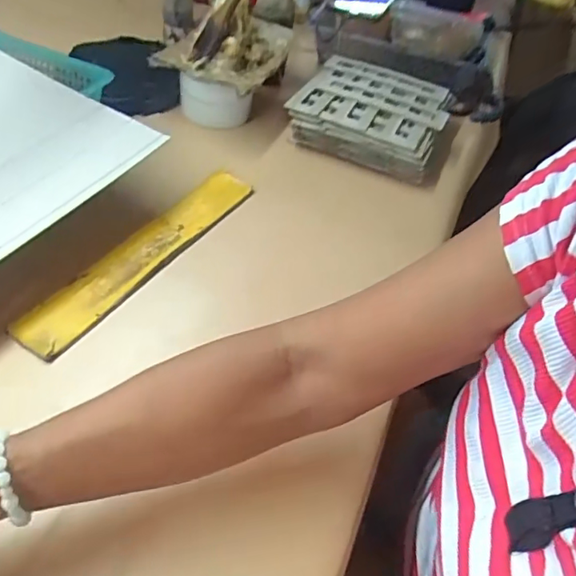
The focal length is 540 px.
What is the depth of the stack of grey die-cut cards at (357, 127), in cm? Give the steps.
Edges: (286, 102), (438, 154)
Actual size ≈ 19.5 cm
Size in the image = √((438 - 286)² + (154 - 102)²) = 161 px
Distance = focal length × actual size / size in the image = 540 × 19.5 / 161 = 65.4 cm
